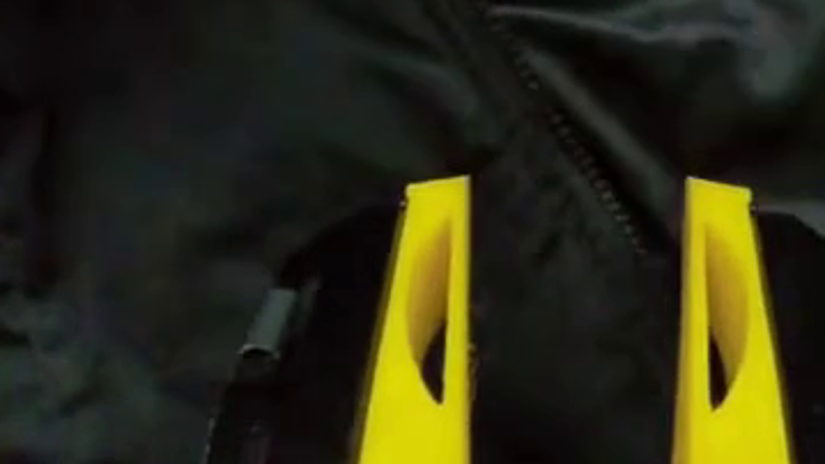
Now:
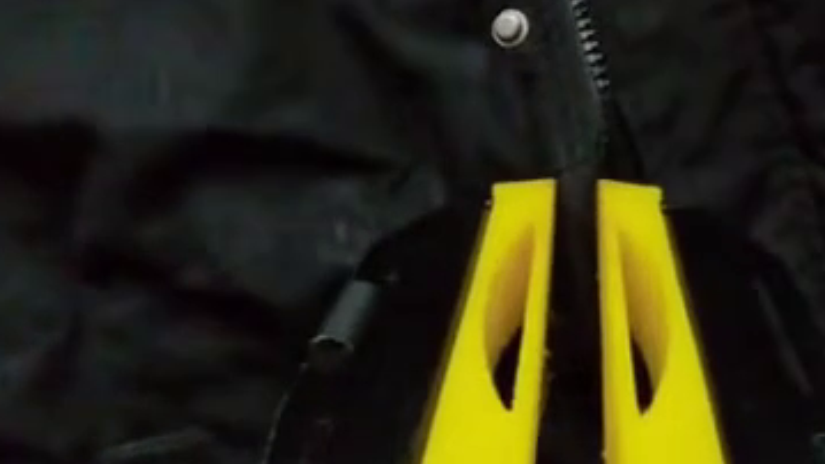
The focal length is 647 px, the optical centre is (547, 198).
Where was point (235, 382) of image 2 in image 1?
[497, 95]
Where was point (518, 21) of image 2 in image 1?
moved
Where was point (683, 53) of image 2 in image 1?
out of view
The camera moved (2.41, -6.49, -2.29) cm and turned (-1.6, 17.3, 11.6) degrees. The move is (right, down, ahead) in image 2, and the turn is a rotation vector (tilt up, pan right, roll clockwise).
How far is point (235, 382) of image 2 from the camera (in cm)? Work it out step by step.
Same point in image 1: (497, 95)
Lens distortion: too large to triangulate
Depth by eye ≈ 14.8 cm
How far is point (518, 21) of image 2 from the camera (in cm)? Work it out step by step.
Same point in image 1: it moved, so can't triangulate
Depth by eye ≈ 15.6 cm
